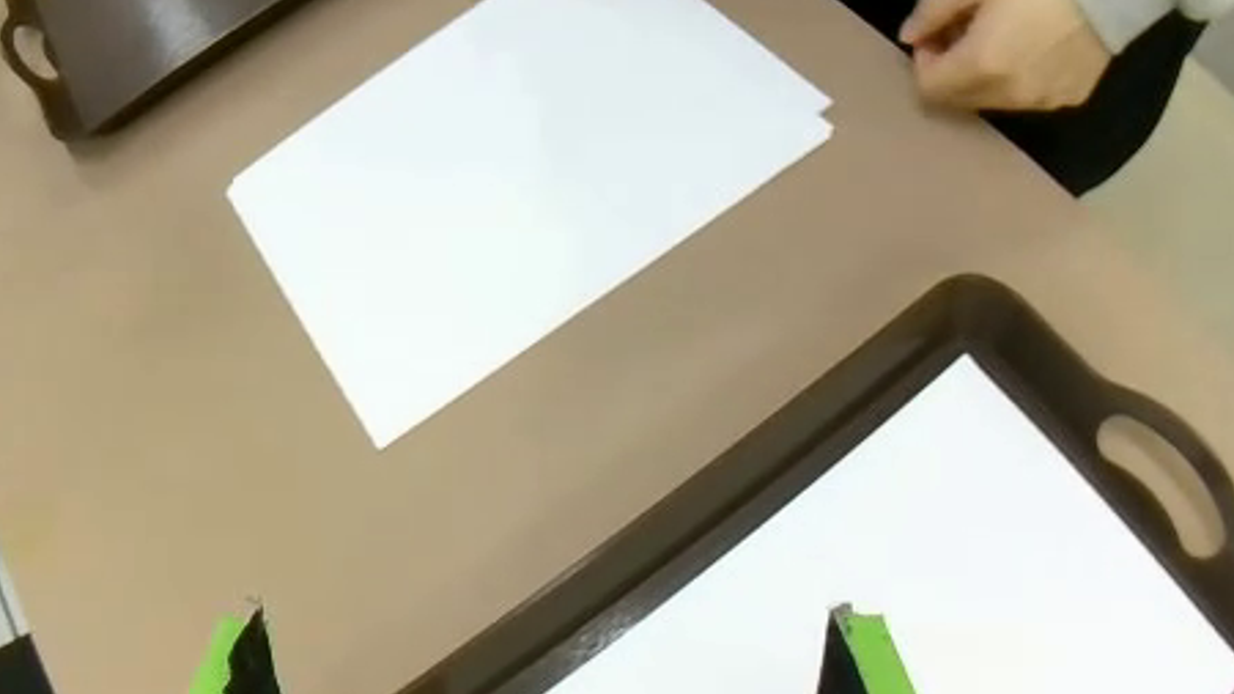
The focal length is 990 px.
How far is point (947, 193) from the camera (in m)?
0.492
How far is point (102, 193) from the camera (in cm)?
61.3
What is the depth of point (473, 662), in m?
0.420
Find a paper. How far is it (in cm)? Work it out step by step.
Location: (549, 144)
Edge pixels: (301, 316), (727, 21)
Size in the image = √((727 - 301)² + (316 - 21)²) = 518 px
Actual size ≈ 30.4 cm
Depth = focal length × actual size / size in the image = 990 × 30.4 / 518 = 58.1 cm
